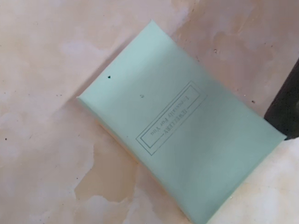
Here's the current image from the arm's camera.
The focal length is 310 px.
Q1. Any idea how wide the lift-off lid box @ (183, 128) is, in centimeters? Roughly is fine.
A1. I'd estimate 5 cm.

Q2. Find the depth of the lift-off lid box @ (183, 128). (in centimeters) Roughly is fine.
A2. 13 cm.

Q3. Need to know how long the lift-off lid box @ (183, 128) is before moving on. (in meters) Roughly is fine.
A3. I make the lift-off lid box @ (183, 128) about 0.08 m.

